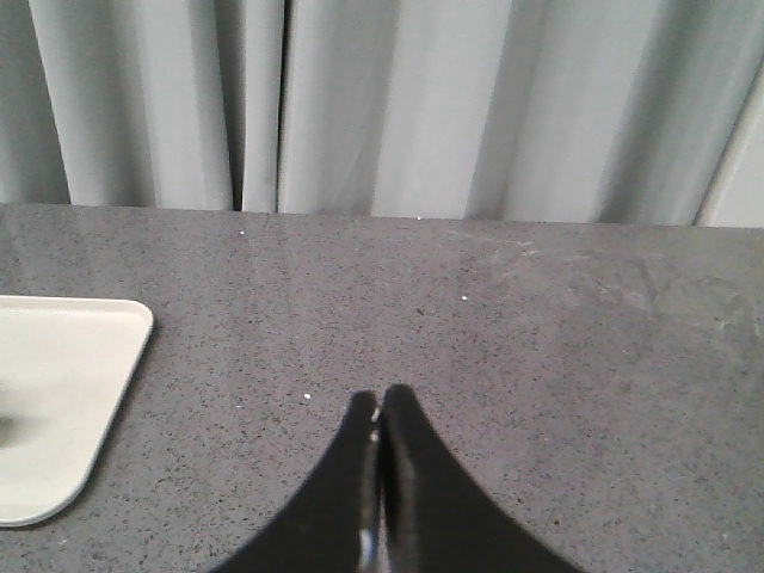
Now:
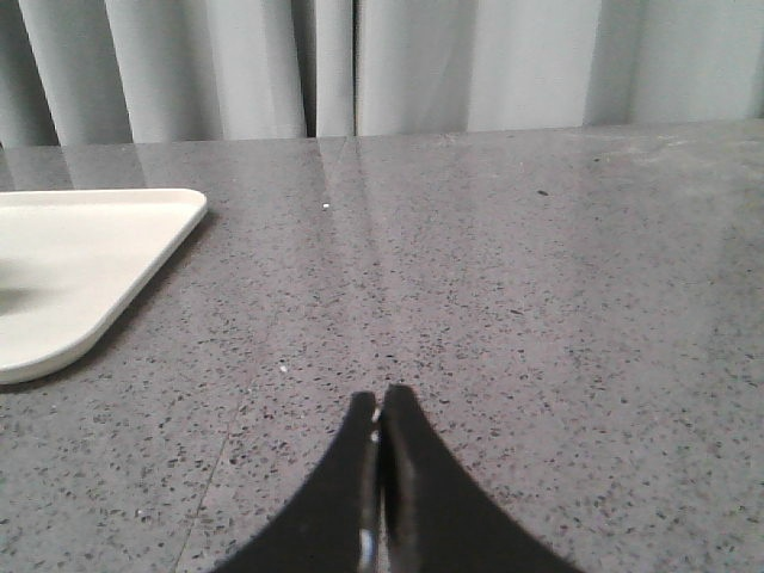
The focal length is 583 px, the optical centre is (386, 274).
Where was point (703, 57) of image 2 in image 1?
[561, 172]
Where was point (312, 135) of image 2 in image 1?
[238, 208]
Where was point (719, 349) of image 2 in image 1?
[503, 492]
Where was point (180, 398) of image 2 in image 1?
[151, 536]
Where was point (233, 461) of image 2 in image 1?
out of view
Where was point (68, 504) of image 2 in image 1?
out of view
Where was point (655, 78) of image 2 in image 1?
[525, 180]
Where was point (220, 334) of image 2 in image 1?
[174, 472]
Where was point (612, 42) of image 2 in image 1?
[491, 157]
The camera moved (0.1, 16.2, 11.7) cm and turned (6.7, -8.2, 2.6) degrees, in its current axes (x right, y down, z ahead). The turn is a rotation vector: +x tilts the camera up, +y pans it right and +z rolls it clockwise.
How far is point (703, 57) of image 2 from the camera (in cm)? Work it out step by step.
Same point in image 1: (561, 172)
Lens distortion: small
With the camera's turn undone = (561, 172) rotated by (-6.7, 8.2, -2.6) degrees = (650, 228)
Parallax in y = 228 − 57 = 171 px
Pixels from centre = 228 − 274 = -46 px
Depth = (focal length × move down − pixels from centre × move ahead) / parallax = (583 × 16.2 − (-46) × 11.7) / 171 = (9444.6 − (-538.2)) / 171 = 9982.8 / 171 = 58.4 cm
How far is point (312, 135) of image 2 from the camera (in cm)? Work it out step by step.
Same point in image 1: (238, 208)
Lens distortion: small
With the camera's turn undone = (238, 208) rotated by (-6.7, 8.2, -2.6) degrees = (324, 282)
Parallax in y = 282 − 135 = 147 px
Pixels from centre = 282 − 274 = 8 px
Depth = (focal length × move down − pixels from centre × move ahead) / parallax = (583 × 16.2 − 8 × 11.7) / 147 = (9444.6 − 93.6) / 147 = 9351 / 147 = 63.6 cm
